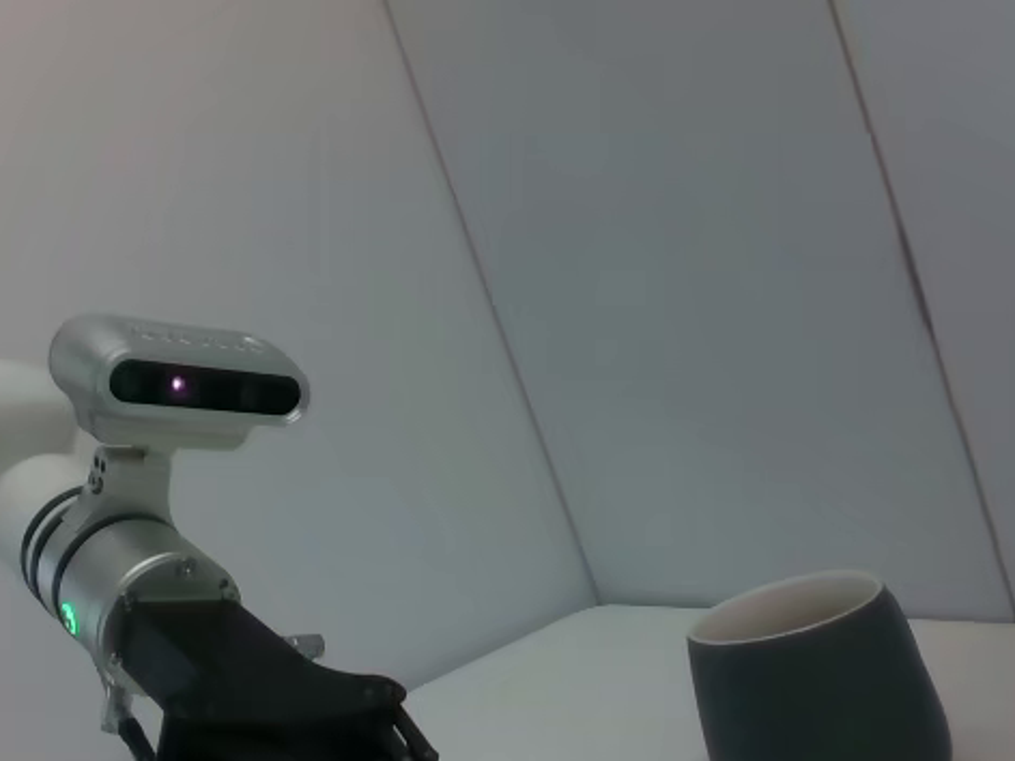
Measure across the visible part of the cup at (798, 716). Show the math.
Real size ≈ 8.9 cm
Edges: (707, 743), (930, 679)
Apparent size = √((930 - 707)² + (743 - 679)²) = 232 px
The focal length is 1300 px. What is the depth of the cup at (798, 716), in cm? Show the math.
Distance from the camera = focal length × real size / apparent size = 1300 × 8.9 / 232 = 49.9 cm
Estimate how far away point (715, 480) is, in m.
0.839
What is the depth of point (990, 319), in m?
0.620
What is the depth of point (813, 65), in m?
0.652
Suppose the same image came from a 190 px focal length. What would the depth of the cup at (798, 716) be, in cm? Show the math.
Distance from the camera = focal length × real size / apparent size = 190 × 8.9 / 232 = 7.3 cm
